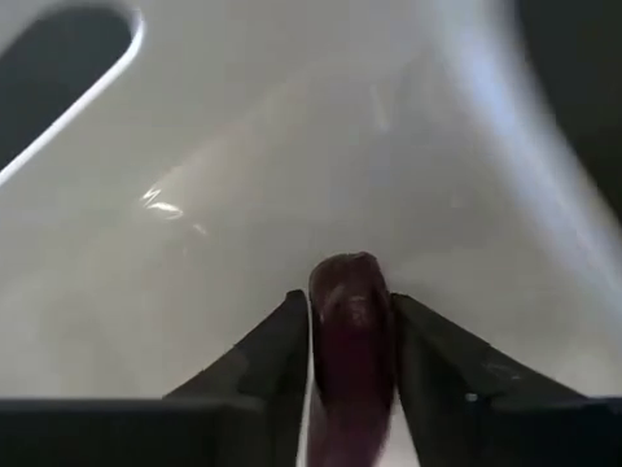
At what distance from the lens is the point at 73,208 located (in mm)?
158

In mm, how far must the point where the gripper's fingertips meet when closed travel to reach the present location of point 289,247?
36

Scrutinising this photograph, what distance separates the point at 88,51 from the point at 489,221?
0.476 feet

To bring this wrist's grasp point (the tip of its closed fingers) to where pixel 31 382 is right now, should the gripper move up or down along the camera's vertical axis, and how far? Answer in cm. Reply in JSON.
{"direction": "down", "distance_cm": 3.6}

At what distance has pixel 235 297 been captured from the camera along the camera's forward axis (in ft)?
0.472

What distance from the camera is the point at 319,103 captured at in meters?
0.130

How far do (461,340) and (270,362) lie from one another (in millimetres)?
35

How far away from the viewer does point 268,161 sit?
0.137 metres

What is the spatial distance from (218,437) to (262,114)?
0.112 m

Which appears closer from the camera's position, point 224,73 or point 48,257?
point 224,73

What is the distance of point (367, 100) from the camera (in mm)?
126

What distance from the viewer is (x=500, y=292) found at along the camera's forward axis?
12.5 centimetres

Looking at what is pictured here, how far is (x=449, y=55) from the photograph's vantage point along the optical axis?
11.9cm

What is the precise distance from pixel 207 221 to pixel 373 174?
0.191ft

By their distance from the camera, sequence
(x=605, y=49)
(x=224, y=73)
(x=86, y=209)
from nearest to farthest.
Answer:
(x=605, y=49) → (x=224, y=73) → (x=86, y=209)

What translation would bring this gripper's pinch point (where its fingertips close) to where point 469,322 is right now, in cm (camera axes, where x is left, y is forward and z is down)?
(-3.8, 1.7, 0.6)

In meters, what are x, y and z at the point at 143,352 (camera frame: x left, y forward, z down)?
(0.061, 0.151, 0.043)

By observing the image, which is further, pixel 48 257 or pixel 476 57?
pixel 48 257

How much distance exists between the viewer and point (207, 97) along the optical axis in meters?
0.139

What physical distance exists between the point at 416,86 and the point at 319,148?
0.034 metres

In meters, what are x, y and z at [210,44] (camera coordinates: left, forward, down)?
(0.032, 0.135, -0.061)

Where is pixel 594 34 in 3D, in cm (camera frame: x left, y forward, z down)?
(-7.5, 11.0, -5.2)

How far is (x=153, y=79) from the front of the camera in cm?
14.2

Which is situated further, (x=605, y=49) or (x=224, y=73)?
(x=224, y=73)

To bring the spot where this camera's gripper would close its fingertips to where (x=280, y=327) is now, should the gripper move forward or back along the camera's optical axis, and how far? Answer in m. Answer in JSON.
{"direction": "back", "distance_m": 0.026}

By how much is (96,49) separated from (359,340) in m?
0.133

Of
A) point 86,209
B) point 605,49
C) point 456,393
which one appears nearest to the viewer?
point 456,393
